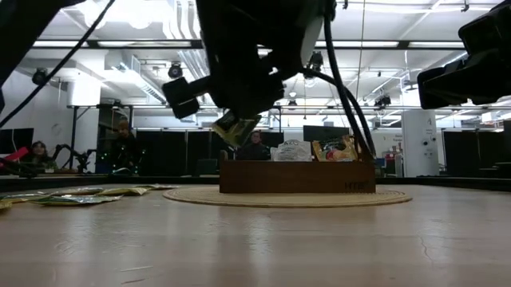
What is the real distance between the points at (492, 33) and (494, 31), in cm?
0.4
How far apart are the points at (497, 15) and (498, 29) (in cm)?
1.6
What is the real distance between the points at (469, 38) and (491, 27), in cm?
3.0
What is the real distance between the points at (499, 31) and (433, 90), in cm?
10.8
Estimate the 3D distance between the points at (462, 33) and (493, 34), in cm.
3.7
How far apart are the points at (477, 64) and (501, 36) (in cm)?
5.0
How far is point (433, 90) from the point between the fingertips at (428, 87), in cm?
0.8
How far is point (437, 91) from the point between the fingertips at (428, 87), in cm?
1.1
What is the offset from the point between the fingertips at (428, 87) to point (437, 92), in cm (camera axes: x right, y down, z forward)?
0.8, 0.7, -0.4
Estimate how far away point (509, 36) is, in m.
0.32
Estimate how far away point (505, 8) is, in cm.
31.5
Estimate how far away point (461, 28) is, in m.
0.35
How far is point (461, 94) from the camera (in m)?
0.32
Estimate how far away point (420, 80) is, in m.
0.43
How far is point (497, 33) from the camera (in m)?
0.33
